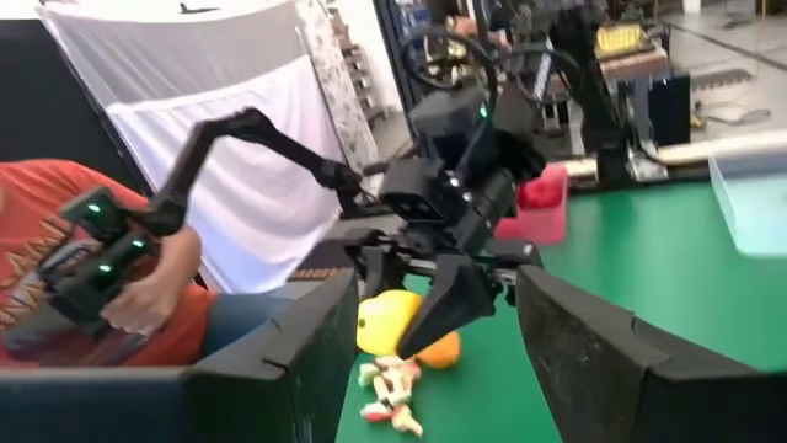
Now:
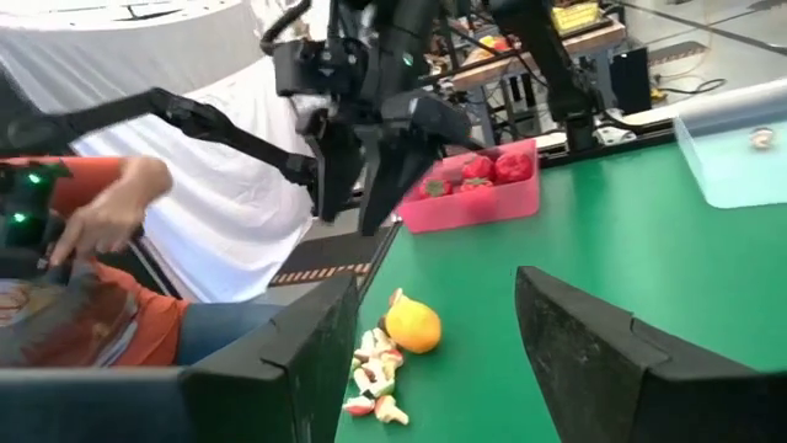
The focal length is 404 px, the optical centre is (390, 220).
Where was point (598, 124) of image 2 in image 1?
[631, 156]
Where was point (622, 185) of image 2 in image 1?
[651, 219]
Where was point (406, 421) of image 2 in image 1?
[420, 431]
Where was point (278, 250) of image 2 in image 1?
[299, 246]
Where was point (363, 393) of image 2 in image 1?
[381, 400]
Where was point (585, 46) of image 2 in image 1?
[625, 70]
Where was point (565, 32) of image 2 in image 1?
[605, 53]
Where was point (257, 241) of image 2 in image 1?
[281, 236]
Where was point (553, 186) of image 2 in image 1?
[580, 214]
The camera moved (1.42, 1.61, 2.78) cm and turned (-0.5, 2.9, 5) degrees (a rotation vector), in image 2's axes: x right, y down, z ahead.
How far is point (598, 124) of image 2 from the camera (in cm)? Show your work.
Same point in image 1: (631, 156)
Lens distortion: small
Corrected for the turn = (631, 156) rotated by (0.5, -2.9, -5) degrees = (598, 135)
Disparity in y = 135 - 124 = 11 px
Pixels from centre = 135 - 220 = -85 px
Depth = (focal length × move down - pixels from centre × move ahead) / disparity = (404 × 1.61 - (-85) × 2.78) / 11 = (650.44 - (-236.3)) / 11 = 886.74 / 11 = 80.6 cm
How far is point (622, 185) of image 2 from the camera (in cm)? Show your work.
Same point in image 1: (651, 219)
Lens distortion: small
Corrected for the turn = (651, 219) rotated by (0.5, -2.9, -5) degrees = (622, 194)
Disparity in y = 194 - 185 = 9 px, too small to triangulate
Depth by eye ≈ 65.0 cm
